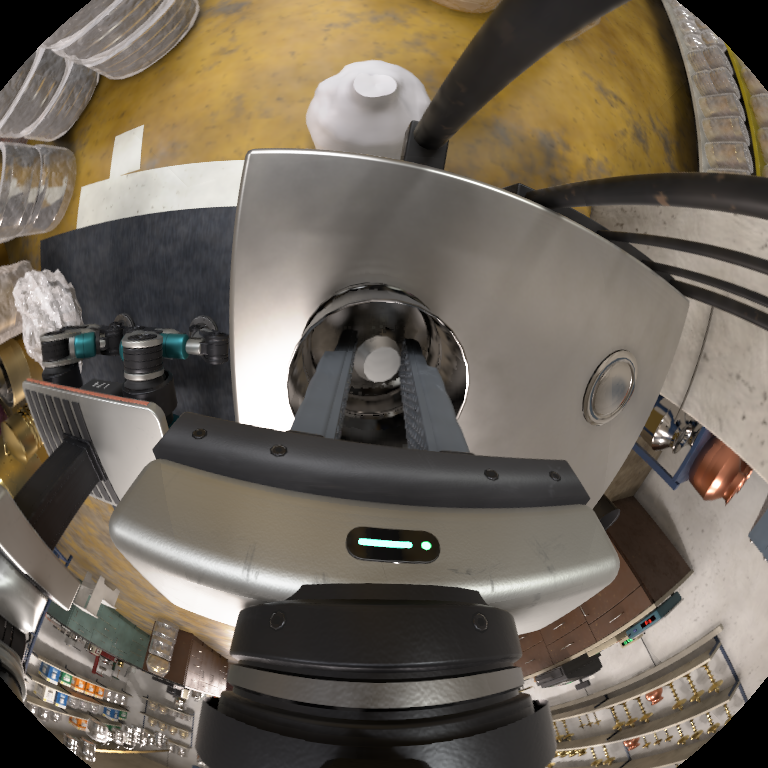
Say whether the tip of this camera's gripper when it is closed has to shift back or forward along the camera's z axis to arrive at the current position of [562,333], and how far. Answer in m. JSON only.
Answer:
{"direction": "forward", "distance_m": 0.037}

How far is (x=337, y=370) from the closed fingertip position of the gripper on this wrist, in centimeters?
7.3

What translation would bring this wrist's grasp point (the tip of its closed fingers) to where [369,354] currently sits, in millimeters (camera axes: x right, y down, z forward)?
(-6, 5, -18)

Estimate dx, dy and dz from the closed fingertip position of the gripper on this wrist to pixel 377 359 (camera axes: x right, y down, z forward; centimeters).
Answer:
(-0.1, 0.8, -1.4)

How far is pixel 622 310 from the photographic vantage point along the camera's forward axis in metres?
0.238

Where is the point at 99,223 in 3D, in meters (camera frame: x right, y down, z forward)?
(-0.955, -0.539, 0.527)

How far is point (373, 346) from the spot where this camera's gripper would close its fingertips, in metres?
0.017

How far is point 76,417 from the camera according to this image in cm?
37.6

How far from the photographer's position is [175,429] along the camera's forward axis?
67mm

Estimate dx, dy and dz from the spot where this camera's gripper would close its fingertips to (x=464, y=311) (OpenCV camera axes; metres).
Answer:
(0.069, -0.034, 0.019)

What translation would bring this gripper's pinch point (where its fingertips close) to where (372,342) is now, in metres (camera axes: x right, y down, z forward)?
(-0.004, -0.003, -0.015)

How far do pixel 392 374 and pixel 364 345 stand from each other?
29 millimetres

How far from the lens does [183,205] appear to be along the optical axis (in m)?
0.586

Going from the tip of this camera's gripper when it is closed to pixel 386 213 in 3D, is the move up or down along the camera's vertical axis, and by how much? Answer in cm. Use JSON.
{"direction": "up", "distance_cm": 9.9}

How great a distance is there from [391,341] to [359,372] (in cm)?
3.1

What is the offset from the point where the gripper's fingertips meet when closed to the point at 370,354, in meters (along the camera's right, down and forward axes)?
(-0.005, 0.005, -0.018)

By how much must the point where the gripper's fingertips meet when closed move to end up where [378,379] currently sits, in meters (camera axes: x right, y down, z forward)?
(0.000, 0.022, -0.005)

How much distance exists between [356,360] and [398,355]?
0.029 meters

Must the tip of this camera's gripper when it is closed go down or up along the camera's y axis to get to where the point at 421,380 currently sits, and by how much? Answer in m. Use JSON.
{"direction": "down", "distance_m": 0.023}

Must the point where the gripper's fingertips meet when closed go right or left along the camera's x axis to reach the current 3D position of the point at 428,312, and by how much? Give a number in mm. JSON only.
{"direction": "right", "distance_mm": 25}
